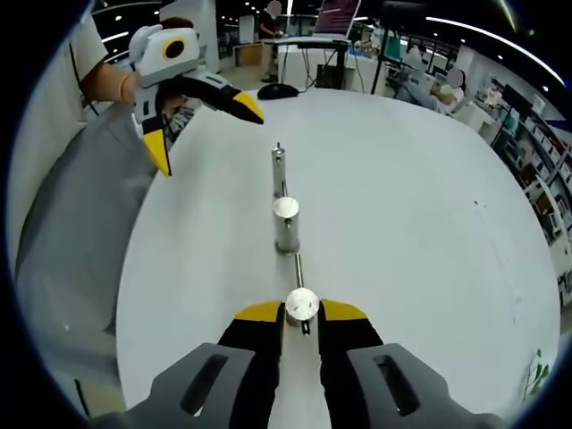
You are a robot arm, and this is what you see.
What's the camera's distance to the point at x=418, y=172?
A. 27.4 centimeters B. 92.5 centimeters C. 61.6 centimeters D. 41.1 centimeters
A
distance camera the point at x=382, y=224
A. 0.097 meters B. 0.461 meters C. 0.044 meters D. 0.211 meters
D
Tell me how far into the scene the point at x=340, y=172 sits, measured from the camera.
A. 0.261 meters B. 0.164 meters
A
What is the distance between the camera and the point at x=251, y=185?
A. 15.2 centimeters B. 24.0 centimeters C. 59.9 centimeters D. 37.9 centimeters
B
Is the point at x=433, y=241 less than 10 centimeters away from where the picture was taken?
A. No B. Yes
A
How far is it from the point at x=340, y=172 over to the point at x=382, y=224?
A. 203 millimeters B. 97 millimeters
B
